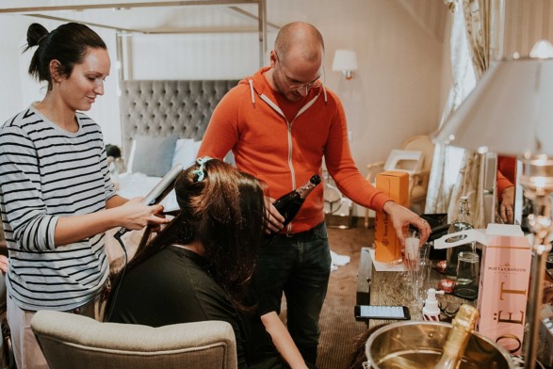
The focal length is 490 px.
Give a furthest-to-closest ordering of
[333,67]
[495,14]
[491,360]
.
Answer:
1. [333,67]
2. [495,14]
3. [491,360]

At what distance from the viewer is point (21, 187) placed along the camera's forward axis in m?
1.28

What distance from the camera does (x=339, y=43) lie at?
4.72m

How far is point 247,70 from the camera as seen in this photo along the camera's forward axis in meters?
4.83

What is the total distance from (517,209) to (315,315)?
2.64 feet

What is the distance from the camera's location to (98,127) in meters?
1.54

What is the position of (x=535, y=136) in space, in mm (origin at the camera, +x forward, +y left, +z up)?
(592, -318, 60)

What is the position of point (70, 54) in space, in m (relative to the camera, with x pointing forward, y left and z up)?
(1.39, 0.59, 0.37)

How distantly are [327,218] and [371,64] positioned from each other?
1564 millimetres

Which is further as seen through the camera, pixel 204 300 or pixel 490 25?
pixel 490 25

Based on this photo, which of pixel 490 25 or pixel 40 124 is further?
pixel 490 25

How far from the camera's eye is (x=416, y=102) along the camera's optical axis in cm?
468

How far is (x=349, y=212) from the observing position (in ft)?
15.5

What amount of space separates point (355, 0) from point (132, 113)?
2453mm

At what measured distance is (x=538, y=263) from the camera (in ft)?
2.24

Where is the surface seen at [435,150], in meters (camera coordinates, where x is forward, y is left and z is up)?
(4.14, -1.36, 0.30)

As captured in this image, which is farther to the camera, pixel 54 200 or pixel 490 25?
pixel 490 25

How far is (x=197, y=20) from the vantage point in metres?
4.85

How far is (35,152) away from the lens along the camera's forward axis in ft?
4.30

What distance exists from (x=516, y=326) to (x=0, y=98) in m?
4.14

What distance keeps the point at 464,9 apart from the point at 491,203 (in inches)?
55.2

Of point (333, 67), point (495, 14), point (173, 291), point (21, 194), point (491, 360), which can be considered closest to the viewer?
point (491, 360)

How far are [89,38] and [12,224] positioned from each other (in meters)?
0.57
